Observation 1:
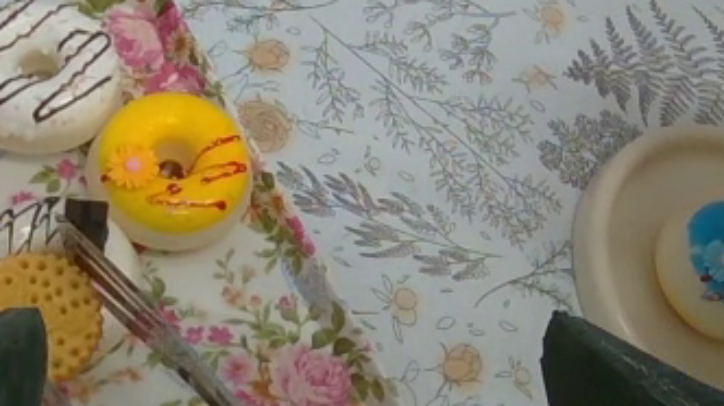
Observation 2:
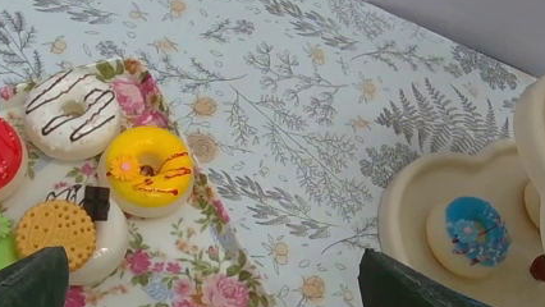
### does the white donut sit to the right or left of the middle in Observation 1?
left

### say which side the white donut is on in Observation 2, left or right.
left

